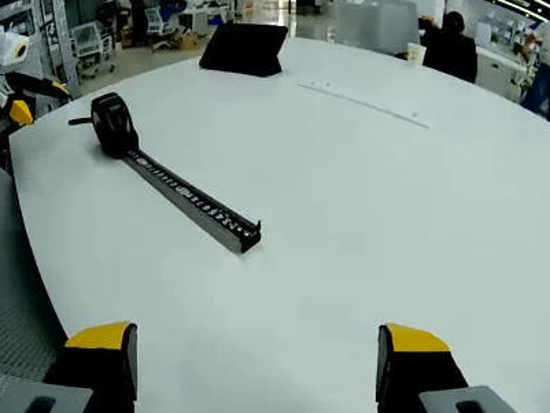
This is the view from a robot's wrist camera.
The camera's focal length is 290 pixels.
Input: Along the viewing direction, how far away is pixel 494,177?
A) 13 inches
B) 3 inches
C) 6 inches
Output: A
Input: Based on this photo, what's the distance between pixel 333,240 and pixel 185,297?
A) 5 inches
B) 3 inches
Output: A
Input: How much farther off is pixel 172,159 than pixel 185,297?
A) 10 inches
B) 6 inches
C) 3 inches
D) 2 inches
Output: B
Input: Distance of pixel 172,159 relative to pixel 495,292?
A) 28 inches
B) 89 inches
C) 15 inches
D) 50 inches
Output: C
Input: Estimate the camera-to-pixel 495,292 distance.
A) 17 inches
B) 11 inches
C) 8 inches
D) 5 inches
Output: C
